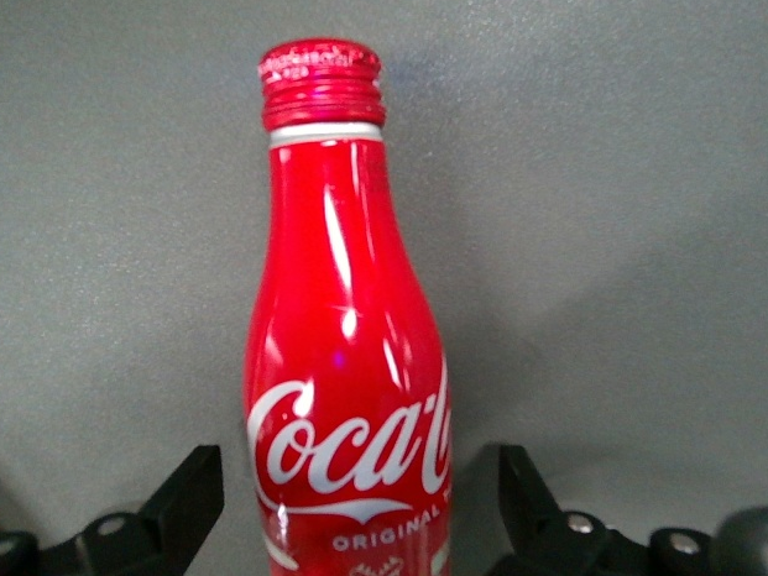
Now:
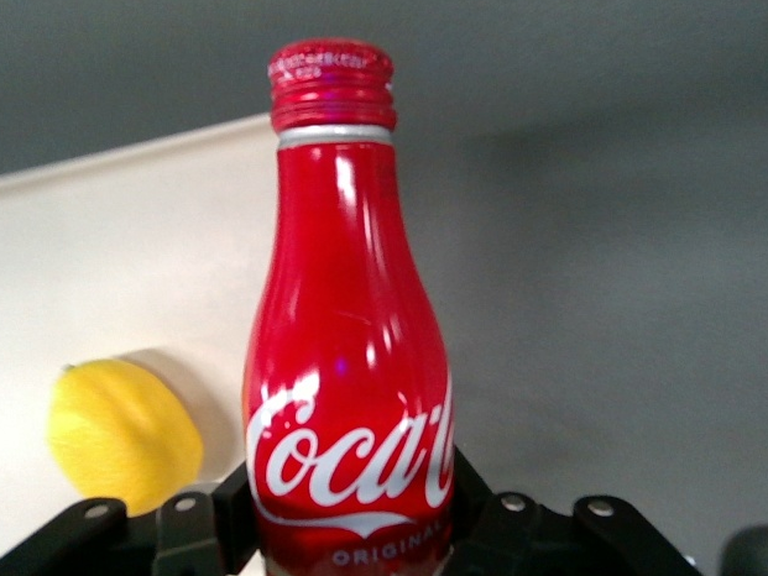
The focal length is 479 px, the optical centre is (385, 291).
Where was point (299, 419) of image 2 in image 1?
moved
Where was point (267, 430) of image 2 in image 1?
moved
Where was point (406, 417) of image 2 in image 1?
moved
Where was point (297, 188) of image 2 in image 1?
moved
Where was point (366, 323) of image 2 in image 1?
moved
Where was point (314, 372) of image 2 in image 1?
moved
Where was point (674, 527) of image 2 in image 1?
hidden
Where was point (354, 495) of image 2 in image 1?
moved
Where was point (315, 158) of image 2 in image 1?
moved
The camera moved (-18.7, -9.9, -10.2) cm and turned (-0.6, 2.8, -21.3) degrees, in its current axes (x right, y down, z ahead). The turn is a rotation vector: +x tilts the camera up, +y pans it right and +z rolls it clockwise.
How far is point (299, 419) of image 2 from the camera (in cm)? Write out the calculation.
In image 1: it moved, so can't triangulate
Estimated depth ~ 9.8 cm
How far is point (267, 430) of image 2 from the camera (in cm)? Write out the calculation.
In image 1: it moved, so can't triangulate
Estimated depth ~ 10.1 cm
